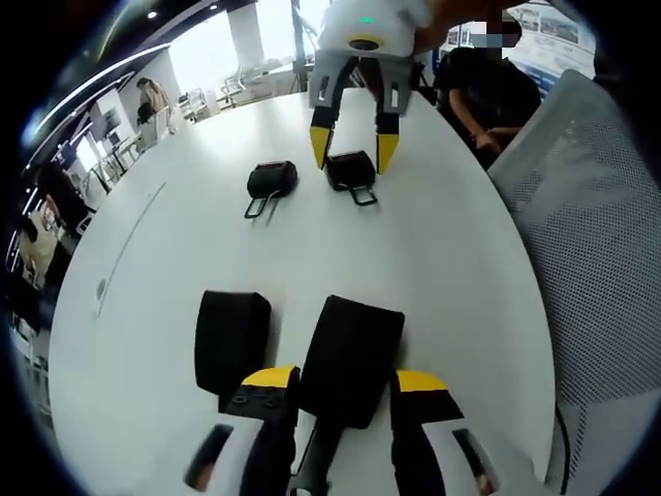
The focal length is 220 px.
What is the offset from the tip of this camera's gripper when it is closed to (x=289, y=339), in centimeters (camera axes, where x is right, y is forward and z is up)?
(-3.9, 3.1, 0.4)

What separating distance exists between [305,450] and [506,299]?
19.4cm

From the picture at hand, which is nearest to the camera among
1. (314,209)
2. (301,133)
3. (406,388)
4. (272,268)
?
(406,388)

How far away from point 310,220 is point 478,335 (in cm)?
17.8

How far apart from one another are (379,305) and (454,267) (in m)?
0.074

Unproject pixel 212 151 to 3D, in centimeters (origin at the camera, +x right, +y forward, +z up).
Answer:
(-25.4, 34.1, 22.3)

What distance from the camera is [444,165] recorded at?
0.244 meters

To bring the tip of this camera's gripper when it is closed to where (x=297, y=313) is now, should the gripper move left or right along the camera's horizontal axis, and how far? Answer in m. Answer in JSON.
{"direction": "left", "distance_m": 0.034}

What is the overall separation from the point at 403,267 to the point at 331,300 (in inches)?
2.94

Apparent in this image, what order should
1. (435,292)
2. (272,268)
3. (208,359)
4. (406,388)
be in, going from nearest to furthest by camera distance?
(406,388) < (208,359) < (435,292) < (272,268)

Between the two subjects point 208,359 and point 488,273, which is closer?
point 208,359

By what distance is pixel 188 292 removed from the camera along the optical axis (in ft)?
0.570

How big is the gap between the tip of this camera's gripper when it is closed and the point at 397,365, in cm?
4.0

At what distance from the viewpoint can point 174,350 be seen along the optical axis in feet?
0.470

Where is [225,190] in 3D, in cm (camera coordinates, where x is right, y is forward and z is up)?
(-15.2, 25.2, 9.6)

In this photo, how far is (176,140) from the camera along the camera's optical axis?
48.1 cm

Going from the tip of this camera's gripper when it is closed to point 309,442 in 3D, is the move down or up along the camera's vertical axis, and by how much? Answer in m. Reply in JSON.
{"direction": "down", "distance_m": 0.058}

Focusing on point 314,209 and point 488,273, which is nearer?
point 488,273

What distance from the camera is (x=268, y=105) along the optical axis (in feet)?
1.536

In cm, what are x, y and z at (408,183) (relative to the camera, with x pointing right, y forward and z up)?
(7.7, 22.6, 8.9)

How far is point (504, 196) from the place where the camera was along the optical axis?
0.217 metres

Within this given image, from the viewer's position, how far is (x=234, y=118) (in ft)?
1.488

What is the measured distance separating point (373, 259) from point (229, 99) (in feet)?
12.253

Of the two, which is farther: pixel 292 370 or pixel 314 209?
pixel 314 209

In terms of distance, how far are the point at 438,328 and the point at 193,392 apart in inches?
7.84

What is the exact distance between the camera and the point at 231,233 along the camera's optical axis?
20.8 centimetres

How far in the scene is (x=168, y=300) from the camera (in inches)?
6.73
